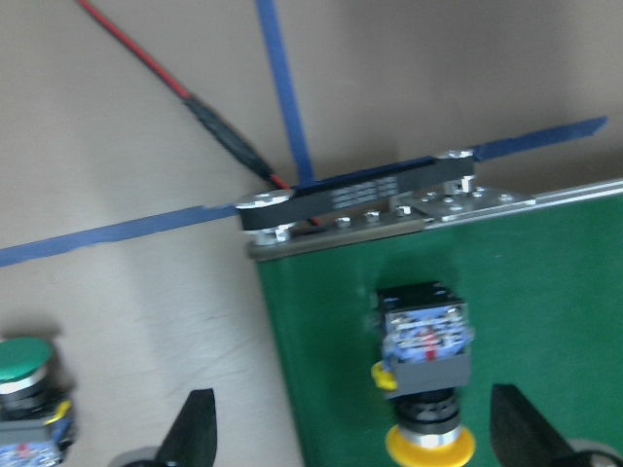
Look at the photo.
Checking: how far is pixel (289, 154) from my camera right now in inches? 10.3
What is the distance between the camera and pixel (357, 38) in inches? 9.8
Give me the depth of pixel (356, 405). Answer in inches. 8.7
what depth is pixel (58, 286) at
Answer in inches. 10.5
